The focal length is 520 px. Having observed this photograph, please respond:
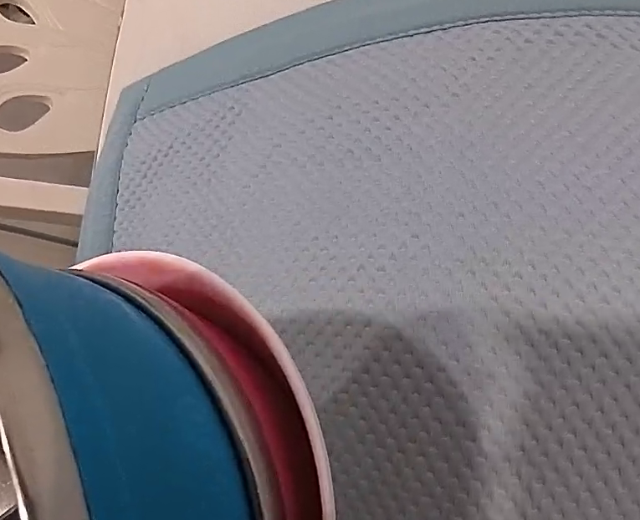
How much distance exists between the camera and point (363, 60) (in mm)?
223

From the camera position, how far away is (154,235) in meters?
0.264

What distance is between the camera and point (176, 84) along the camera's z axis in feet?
0.944

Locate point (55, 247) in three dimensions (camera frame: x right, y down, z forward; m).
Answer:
(-0.450, -0.039, 0.813)

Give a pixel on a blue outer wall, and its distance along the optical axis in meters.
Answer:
(146, 485), 0.068 meters

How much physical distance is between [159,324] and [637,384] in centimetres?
14.2

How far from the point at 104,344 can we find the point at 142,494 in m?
0.026

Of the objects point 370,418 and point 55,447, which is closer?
point 55,447

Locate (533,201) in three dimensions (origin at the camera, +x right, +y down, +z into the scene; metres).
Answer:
(0.076, -0.025, 0.173)

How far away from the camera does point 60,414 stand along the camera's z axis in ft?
0.205

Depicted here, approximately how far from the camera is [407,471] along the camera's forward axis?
170 mm

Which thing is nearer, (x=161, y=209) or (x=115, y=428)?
(x=115, y=428)

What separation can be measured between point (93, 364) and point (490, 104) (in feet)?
0.570

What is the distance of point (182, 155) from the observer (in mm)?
267

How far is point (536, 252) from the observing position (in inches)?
6.61

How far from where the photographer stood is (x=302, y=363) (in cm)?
20.0

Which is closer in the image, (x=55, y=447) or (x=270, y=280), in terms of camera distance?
(x=55, y=447)

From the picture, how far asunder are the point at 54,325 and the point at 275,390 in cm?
4.7
